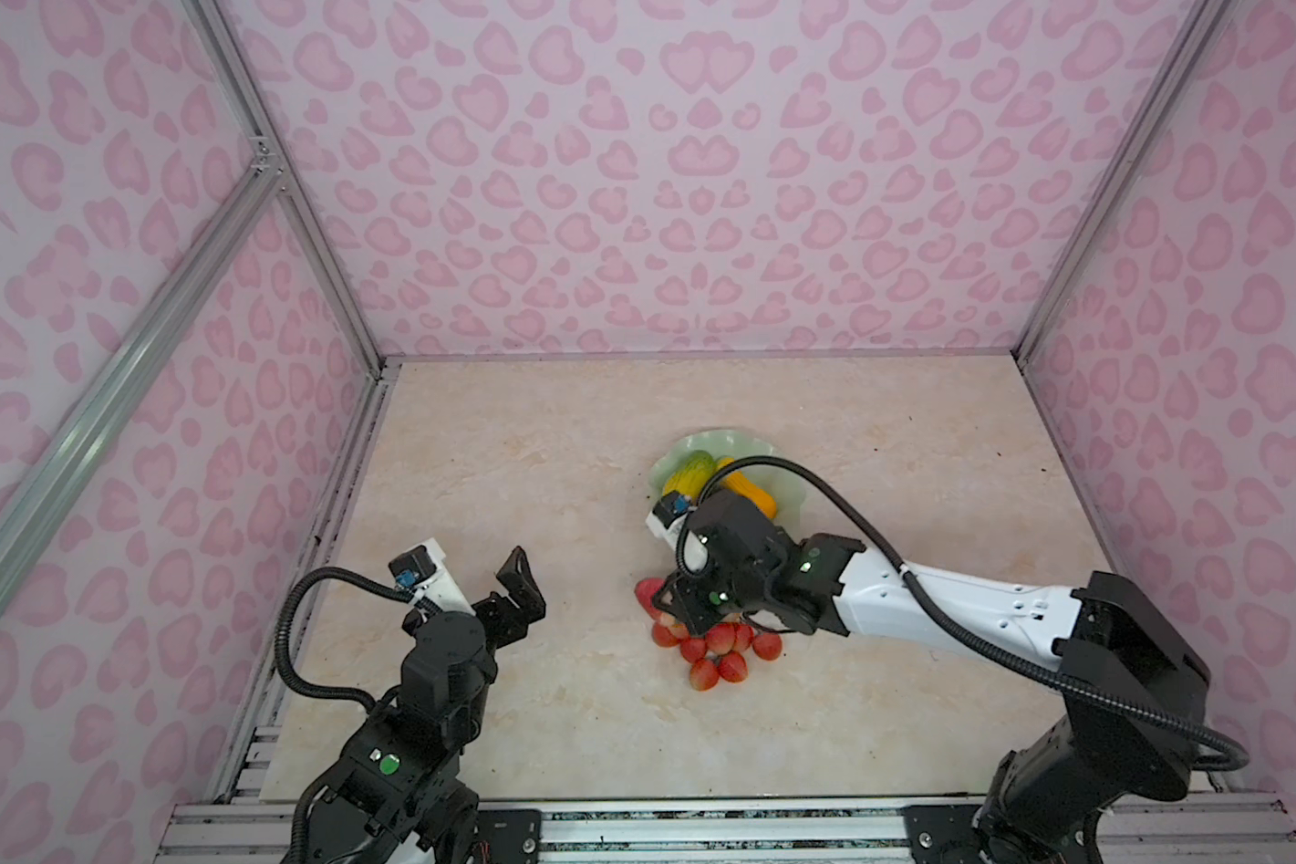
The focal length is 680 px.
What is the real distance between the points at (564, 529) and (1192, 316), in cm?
90.6
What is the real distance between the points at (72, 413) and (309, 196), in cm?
48.8
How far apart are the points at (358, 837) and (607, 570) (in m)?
0.492
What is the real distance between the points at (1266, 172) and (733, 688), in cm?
86.8
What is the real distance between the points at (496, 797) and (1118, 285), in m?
1.119
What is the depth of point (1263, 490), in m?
0.797
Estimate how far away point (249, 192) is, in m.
0.886
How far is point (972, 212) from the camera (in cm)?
105.8
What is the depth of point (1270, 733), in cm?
79.2
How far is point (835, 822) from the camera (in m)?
0.773
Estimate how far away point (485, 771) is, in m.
0.806
